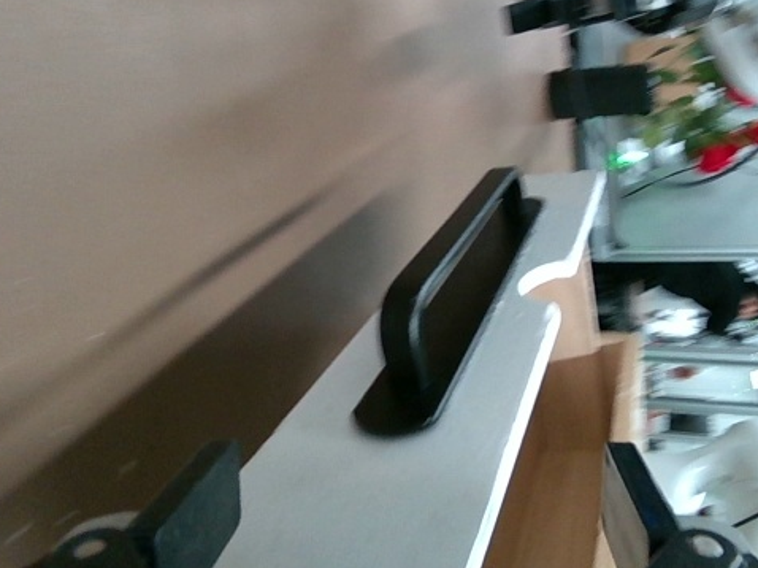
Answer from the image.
Input: Would moving the gripper 5 cm in its pointing direction leave it still before the top drawer @ 428,468? Reply YES or NO.
Output: NO.
